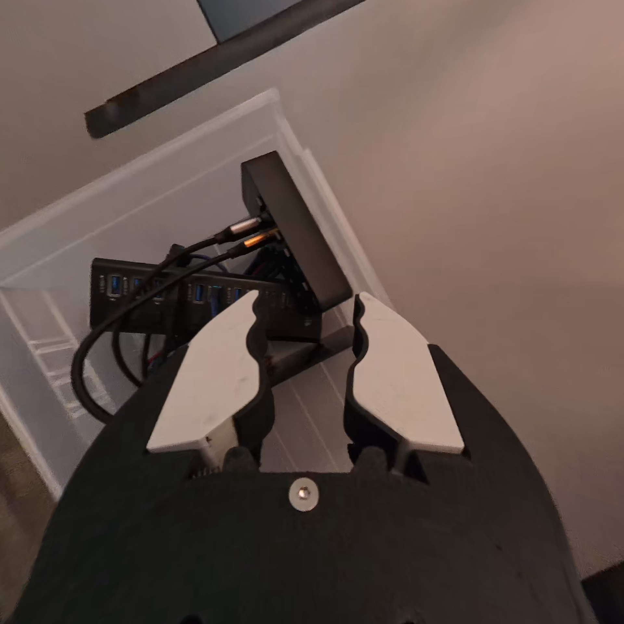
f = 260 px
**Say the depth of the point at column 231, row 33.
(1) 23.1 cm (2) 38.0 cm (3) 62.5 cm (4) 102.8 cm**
(1)

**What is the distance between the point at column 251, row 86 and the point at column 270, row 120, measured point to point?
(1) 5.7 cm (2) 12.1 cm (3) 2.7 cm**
(2)

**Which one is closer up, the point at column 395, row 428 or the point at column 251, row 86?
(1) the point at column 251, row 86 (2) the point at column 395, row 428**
(2)

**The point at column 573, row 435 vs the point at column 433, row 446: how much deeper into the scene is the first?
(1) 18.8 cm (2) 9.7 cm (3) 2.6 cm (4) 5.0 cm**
(1)

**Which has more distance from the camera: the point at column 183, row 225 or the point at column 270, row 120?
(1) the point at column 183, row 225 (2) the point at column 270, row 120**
(1)

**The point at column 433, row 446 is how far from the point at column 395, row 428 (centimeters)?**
0.9 cm.

